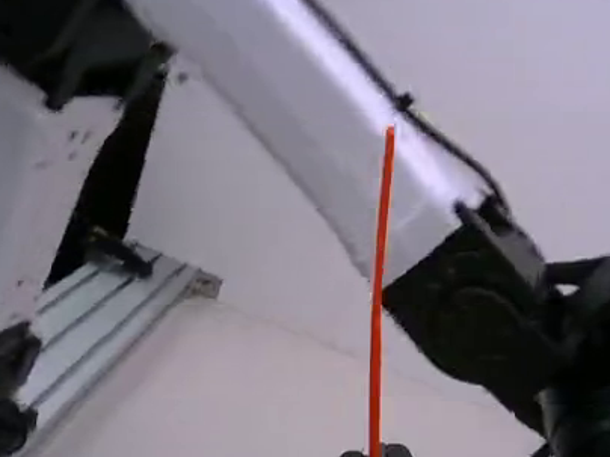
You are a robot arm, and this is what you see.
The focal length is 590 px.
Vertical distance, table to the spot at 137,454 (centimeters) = 0
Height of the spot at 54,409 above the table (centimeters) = 3
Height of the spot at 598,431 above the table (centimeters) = 37
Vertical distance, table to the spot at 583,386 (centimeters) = 37
